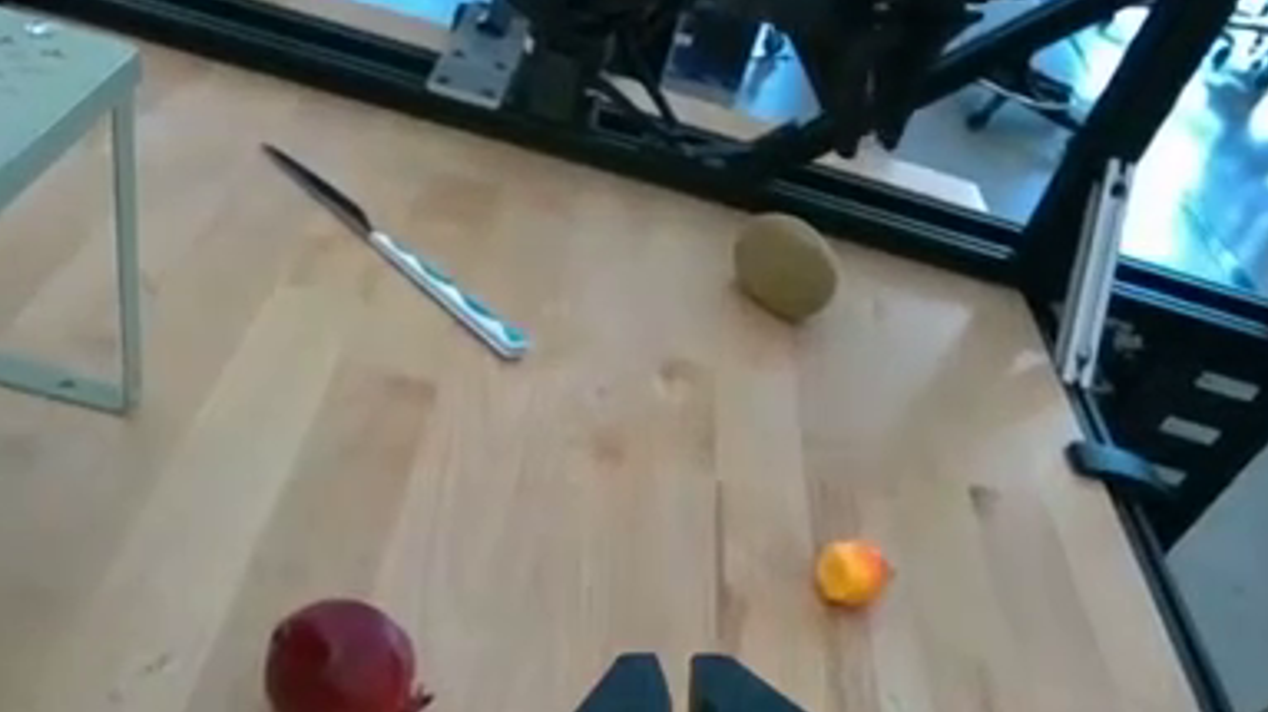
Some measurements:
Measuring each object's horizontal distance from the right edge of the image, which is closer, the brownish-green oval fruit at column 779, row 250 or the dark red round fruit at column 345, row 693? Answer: the brownish-green oval fruit
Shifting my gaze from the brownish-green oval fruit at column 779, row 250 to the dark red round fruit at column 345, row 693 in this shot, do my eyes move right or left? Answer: left
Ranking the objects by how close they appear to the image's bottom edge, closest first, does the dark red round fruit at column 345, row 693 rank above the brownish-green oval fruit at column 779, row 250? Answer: yes
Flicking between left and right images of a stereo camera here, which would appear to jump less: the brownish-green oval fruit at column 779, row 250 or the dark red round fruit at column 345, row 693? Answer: the brownish-green oval fruit
